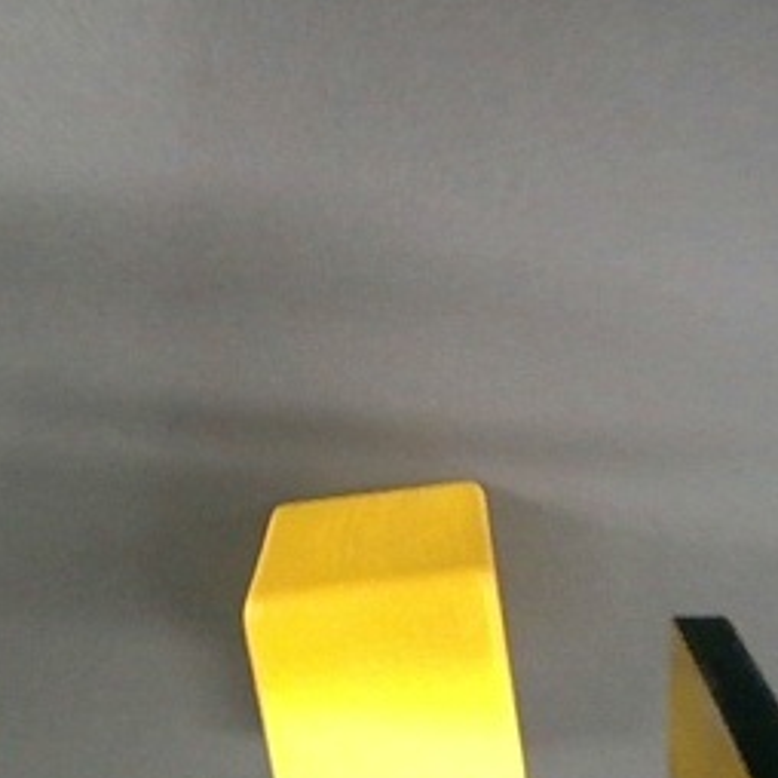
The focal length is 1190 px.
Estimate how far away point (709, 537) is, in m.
0.28
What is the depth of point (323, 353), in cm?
27.3
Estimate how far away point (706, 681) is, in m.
0.13
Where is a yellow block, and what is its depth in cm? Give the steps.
Location: (372, 604)
Opposite edges: (255, 676), (504, 640)
Span in the image = √((504 - 255)² + (676 - 640)²) = 252 px
Physical span ≈ 4.9 cm
Depth = focal length · physical span / span in the image = 1190 · 4.9 / 252 = 23.1 cm
